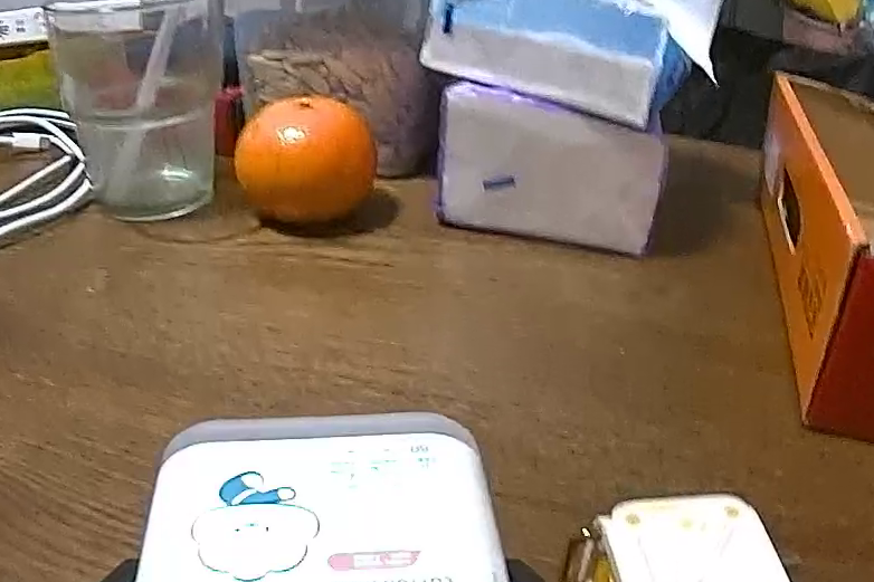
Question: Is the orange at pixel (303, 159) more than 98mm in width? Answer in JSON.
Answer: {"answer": false}

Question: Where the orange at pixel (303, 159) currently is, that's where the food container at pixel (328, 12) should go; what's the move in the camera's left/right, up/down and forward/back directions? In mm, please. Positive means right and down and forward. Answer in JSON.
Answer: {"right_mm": -11, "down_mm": 82, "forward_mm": -26}

